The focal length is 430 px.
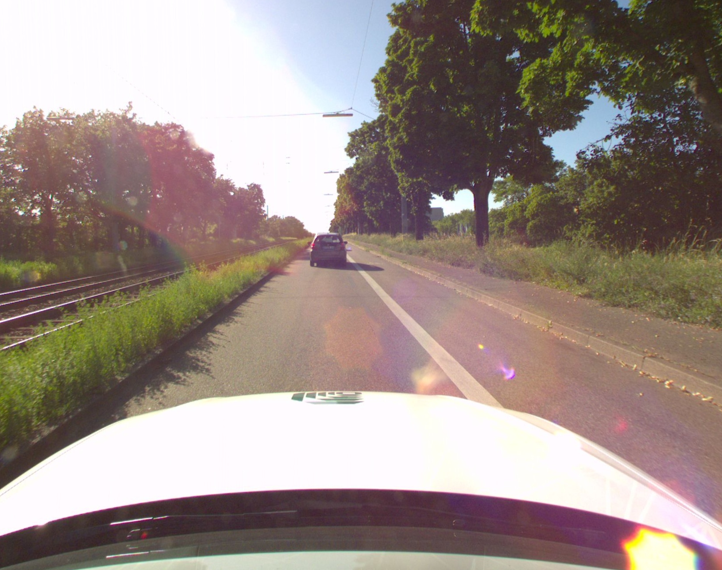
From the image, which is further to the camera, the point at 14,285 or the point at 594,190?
the point at 594,190

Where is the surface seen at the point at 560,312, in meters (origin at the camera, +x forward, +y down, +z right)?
(7.81, 0.42, 3.35)

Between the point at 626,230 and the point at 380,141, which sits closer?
the point at 626,230

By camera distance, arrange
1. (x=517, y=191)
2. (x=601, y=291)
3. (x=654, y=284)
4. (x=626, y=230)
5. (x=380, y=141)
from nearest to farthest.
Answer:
(x=654, y=284) → (x=601, y=291) → (x=626, y=230) → (x=380, y=141) → (x=517, y=191)

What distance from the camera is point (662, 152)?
15342 mm

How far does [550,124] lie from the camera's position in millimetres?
16411

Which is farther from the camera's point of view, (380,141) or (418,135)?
(380,141)

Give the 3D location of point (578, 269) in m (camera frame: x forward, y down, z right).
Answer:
(10.01, -0.40, 4.74)

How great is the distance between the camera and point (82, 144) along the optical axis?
107ft

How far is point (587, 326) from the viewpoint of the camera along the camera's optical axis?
6676mm

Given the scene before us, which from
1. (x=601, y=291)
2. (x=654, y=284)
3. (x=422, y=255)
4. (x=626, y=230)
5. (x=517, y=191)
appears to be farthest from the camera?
(x=517, y=191)

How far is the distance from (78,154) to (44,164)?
256cm

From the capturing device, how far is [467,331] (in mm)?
6802

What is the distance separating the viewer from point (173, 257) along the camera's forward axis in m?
26.4

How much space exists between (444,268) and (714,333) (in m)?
10.4

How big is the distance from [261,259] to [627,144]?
13.8 m

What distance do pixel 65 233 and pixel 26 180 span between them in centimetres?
1482

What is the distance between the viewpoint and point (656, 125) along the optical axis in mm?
14374

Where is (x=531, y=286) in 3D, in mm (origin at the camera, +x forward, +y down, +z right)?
(10831, -12, 4038)

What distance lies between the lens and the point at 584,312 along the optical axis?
772cm

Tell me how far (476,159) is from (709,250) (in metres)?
8.23

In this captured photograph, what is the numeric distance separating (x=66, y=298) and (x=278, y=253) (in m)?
10.3

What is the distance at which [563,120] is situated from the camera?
19041 millimetres
